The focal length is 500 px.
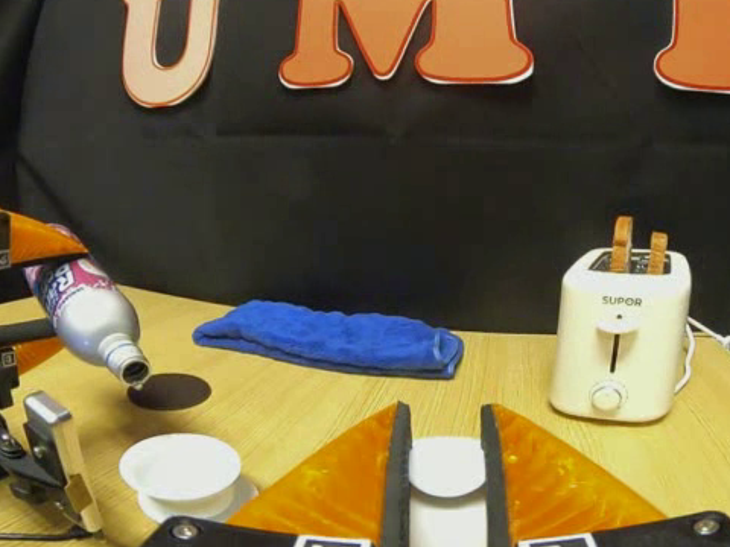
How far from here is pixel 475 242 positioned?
640mm

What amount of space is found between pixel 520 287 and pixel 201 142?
0.585 meters

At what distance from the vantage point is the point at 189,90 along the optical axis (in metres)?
0.767

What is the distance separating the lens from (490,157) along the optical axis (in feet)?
1.924

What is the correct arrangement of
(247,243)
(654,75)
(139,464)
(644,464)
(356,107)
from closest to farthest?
(139,464), (644,464), (654,75), (356,107), (247,243)

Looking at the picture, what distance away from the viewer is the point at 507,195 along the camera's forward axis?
1.955 ft

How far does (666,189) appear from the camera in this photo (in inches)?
19.50

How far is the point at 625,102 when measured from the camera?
0.481 meters

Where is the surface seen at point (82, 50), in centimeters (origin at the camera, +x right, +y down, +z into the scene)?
(-70.0, -54.5, 89.5)

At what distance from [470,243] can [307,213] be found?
0.823 feet

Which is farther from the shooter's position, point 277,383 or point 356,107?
point 356,107

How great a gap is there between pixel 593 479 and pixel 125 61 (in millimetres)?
1072

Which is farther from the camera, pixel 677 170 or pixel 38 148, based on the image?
pixel 38 148

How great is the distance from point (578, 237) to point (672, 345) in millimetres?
258

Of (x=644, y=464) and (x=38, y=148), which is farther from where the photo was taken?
(x=38, y=148)

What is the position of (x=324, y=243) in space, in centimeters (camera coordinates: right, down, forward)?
(-6.1, -4.9, 73.3)

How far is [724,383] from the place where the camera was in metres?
0.412

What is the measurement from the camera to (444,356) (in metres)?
0.579

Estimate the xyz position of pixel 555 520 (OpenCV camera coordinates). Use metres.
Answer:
(0.037, 0.062, 0.086)

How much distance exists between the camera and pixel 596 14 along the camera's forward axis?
458 millimetres

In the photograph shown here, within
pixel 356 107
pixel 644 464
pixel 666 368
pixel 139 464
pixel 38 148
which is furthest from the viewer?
pixel 38 148

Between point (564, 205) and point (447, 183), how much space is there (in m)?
0.158

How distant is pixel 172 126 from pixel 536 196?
641mm
